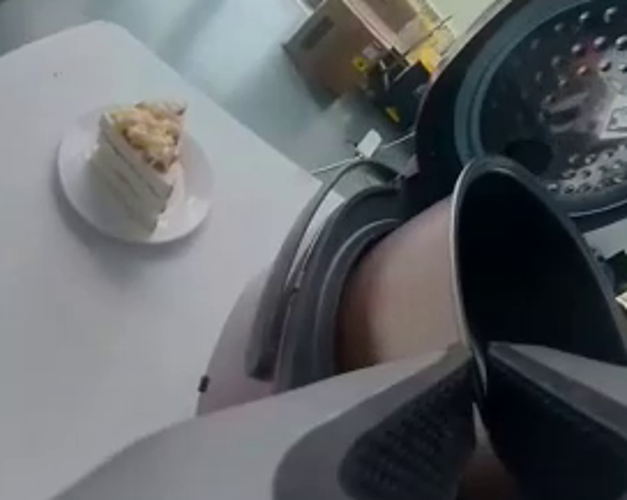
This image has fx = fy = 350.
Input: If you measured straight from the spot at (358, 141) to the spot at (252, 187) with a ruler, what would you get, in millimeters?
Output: 1754mm.
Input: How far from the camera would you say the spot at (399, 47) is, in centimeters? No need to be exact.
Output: 213cm.
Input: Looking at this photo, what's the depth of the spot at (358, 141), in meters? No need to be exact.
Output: 2.06m.
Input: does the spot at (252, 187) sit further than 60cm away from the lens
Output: No.
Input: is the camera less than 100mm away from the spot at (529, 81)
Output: No.
